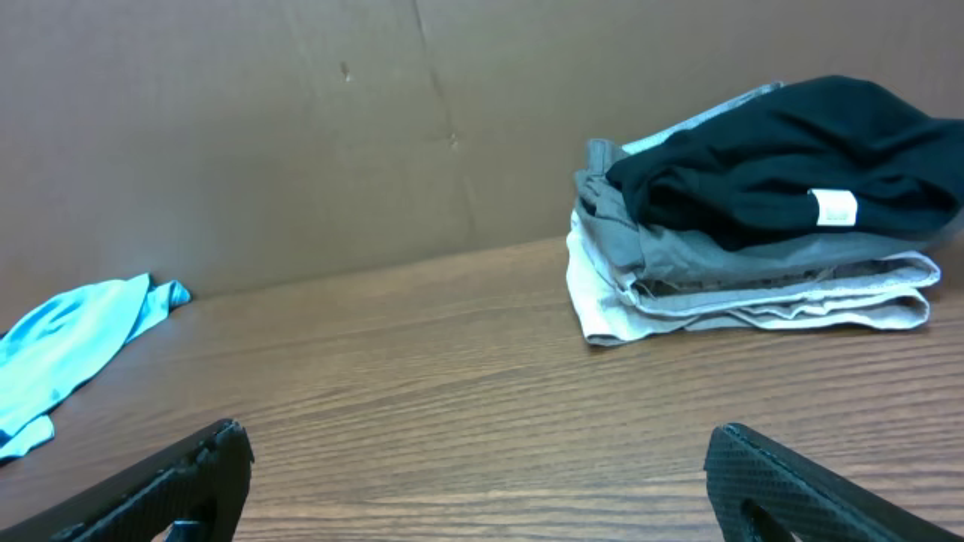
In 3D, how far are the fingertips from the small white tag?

38.2cm

